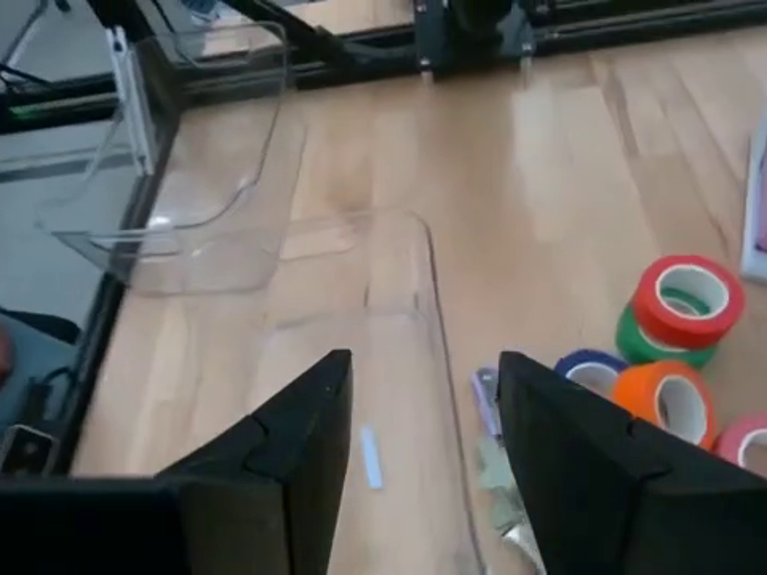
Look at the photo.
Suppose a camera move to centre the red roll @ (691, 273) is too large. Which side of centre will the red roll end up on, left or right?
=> left
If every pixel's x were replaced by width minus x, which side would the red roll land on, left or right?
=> left
